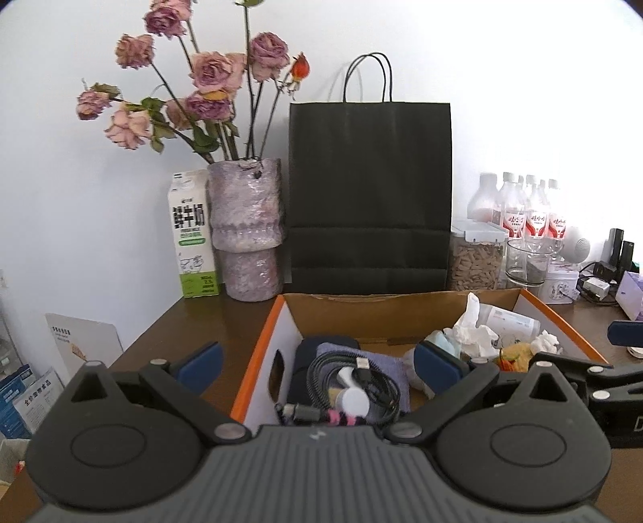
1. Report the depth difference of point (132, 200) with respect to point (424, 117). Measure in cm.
Looks like 20.6 cm.
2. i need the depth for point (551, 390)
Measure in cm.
That's 6.6 cm.
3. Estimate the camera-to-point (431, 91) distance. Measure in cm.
46.5 cm.
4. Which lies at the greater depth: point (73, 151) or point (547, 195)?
Point (73, 151) is the farther one.
